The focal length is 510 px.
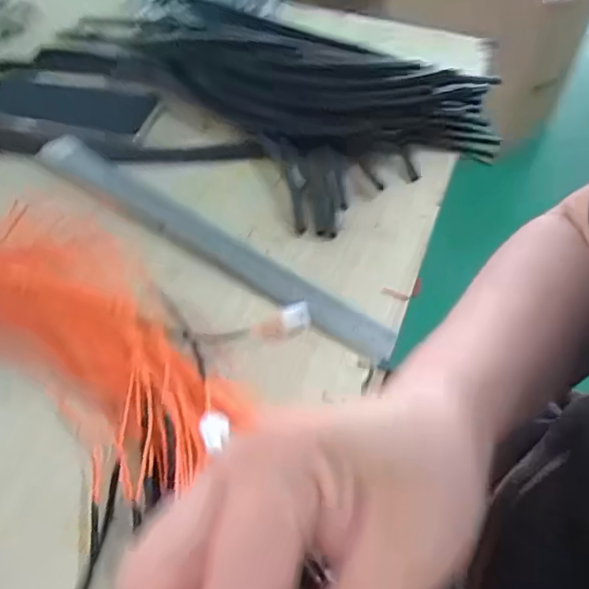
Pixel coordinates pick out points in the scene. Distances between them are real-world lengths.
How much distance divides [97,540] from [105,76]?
0.423 m

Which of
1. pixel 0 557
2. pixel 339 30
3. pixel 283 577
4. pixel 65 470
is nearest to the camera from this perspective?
pixel 283 577

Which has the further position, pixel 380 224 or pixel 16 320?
pixel 380 224

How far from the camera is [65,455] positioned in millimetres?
270

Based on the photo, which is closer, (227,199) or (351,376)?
(351,376)

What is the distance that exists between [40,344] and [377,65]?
1.109ft

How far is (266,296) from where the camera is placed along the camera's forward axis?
342 millimetres

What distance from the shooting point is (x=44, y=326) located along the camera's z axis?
0.986ft

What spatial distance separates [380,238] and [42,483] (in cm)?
26.4

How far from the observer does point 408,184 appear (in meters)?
0.415

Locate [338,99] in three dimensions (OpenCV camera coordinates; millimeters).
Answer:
(36, -161, 422)

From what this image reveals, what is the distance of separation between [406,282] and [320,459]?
0.239m

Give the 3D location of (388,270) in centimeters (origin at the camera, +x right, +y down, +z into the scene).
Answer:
(6.6, -1.7, 36.0)

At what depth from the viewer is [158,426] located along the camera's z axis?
0.264m

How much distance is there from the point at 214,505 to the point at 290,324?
0.622ft

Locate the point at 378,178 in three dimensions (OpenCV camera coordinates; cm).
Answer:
(6.7, -9.3, 40.9)

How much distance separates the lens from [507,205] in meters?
1.990

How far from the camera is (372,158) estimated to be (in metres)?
0.420

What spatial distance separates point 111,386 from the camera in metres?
0.279

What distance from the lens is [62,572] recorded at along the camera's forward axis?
23.3 cm

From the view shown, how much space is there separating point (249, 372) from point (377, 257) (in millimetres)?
132

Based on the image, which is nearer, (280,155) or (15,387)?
(15,387)

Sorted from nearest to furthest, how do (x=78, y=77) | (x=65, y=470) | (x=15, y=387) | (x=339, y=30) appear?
(x=65, y=470) → (x=15, y=387) → (x=78, y=77) → (x=339, y=30)
